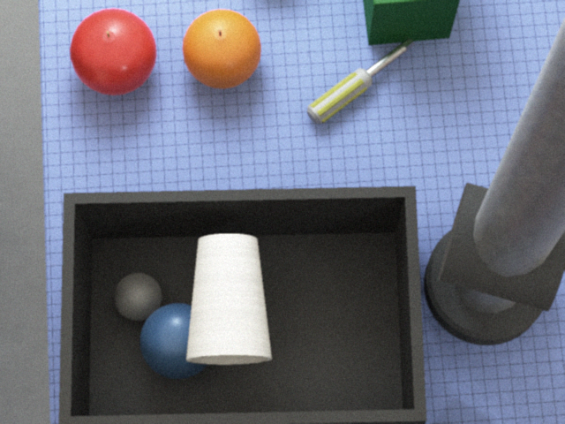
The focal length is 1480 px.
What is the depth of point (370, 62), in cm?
142.3
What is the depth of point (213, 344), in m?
1.230
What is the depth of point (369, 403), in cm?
133.1
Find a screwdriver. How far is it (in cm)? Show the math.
Location: (351, 87)
Endpoints: (310, 118), (412, 41)
Size in pixels = √((412 - 310)² + (118 - 41)²) = 128 px
Real size ≈ 12.5 cm
Distance from the camera = focal length · real size / size in pixels = 1480 · 12.5 / 128 = 144.5 cm
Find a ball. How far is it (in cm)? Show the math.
Location: (138, 296)
Endpoints: (119, 311), (155, 280)
Size in pixels = √((155 - 119)² + (311 - 280)²) = 48 px
Real size ≈ 4.2 cm
Distance from the camera = focal length · real size / size in pixels = 1480 · 4.2 / 48 = 129.5 cm
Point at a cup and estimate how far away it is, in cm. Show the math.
Location: (228, 303)
Endpoints: (192, 299), (264, 299)
Size in pixels = 264 - 192 = 72 px
Real size ≈ 6.1 cm
Distance from the camera = focal length · real size / size in pixels = 1480 · 6.1 / 72 = 125.4 cm
